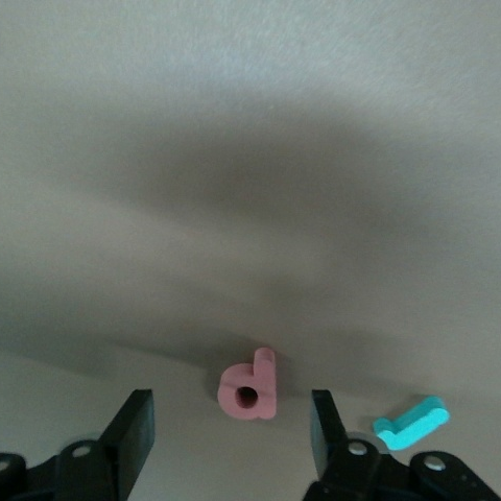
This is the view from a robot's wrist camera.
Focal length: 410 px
(1) Find the true width of the pink letter. (in cm)
Solution: 2.4 centimeters
(2) Length of the teal hook (longest side) (cm)?
Solution: 3.2 centimeters
